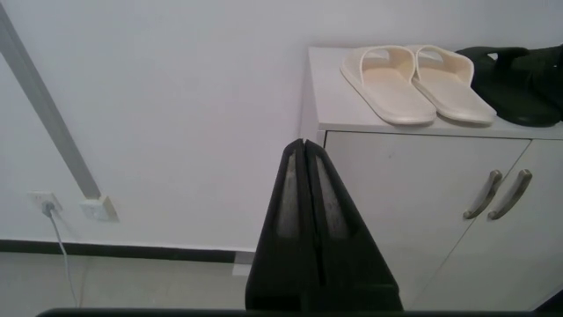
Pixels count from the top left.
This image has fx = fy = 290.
Input: Could you estimate how far the cabinet at x=397, y=202 is from the camera?
Output: ~362 mm.
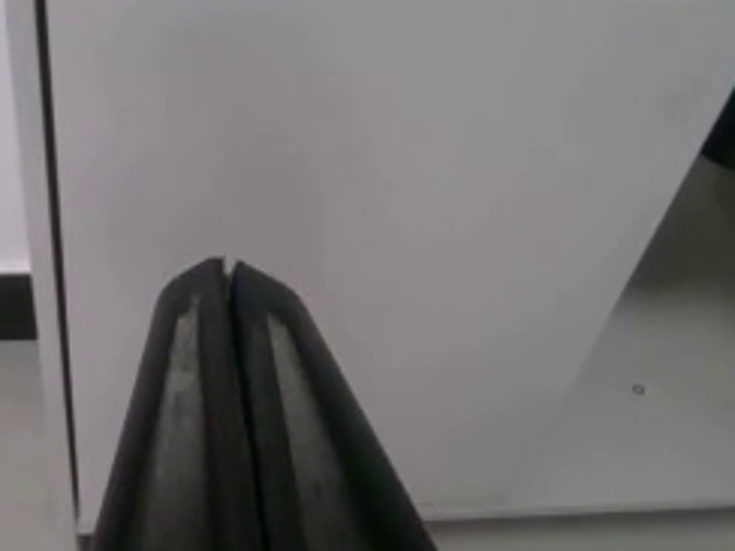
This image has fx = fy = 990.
Input: Could you estimate how far point x=609, y=359 is from the camera?
Output: ~595 mm.
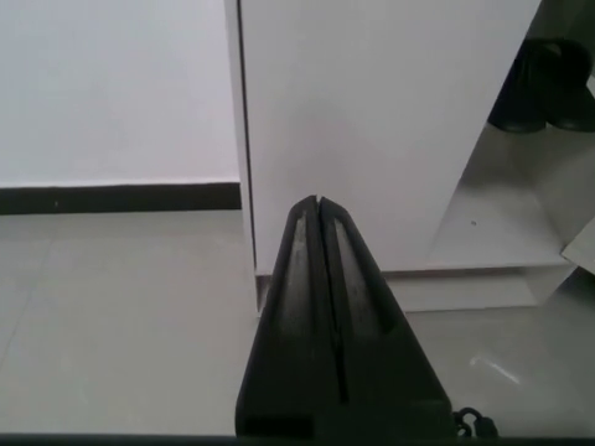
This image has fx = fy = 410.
Input: Could you estimate how far the floor at x=76, y=323 is from the camera?
Output: ~576 mm.
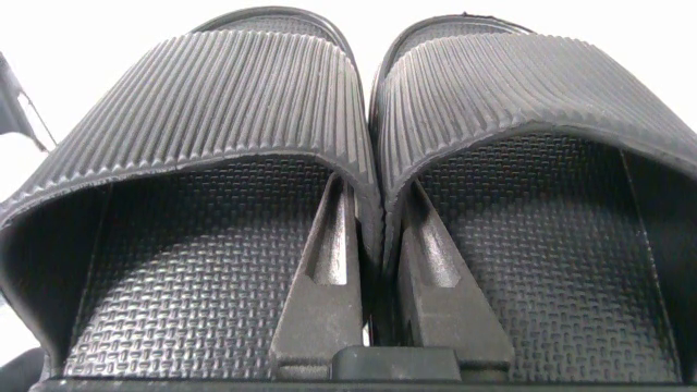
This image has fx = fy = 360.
Input: Could you estimate how far point x=522, y=178 is from the camera?
Output: ~133 mm.
